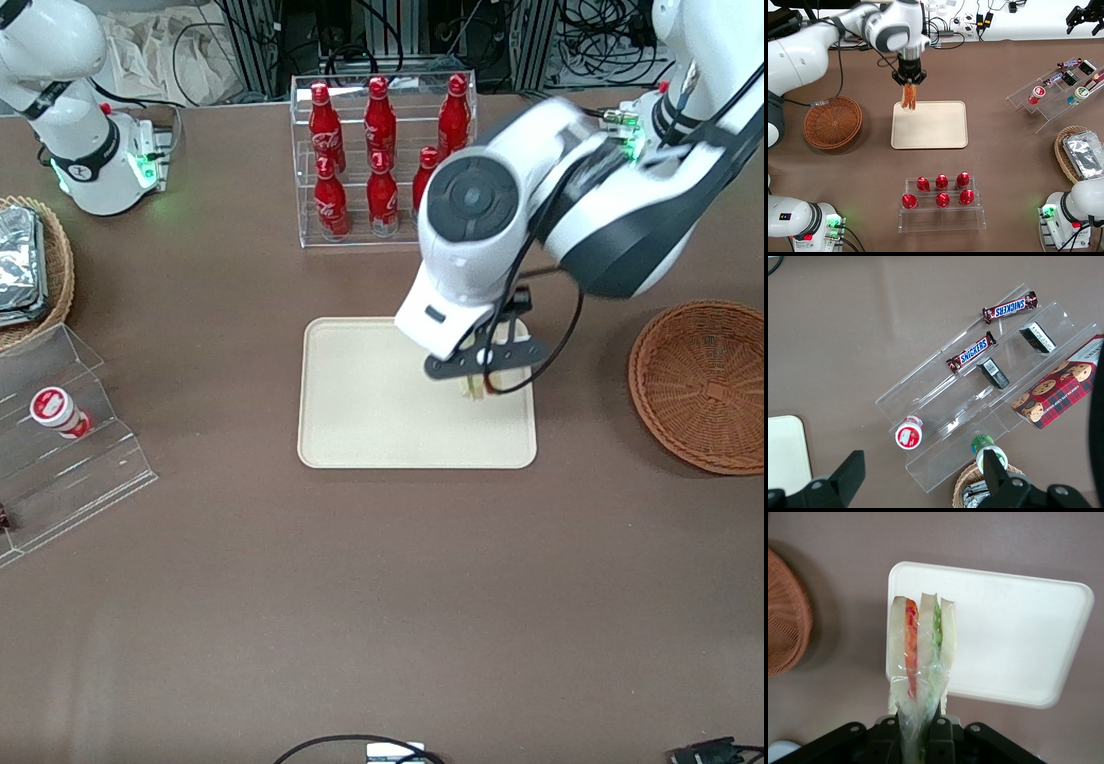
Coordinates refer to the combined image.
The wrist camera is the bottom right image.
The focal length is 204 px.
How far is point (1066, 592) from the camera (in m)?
0.368
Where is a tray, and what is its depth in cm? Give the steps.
Position in the image: (1020, 644)
Opposite edges: (977, 698), (993, 572)
Apparent span = √((993 − 977)² + (698 − 572)²) = 127 px
True span ≈ 27.1 cm
Distance = focal length × true span ÷ apparent span = 204 × 27.1 ÷ 127 = 43.5 cm
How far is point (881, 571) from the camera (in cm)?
39.5
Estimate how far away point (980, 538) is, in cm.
35.7
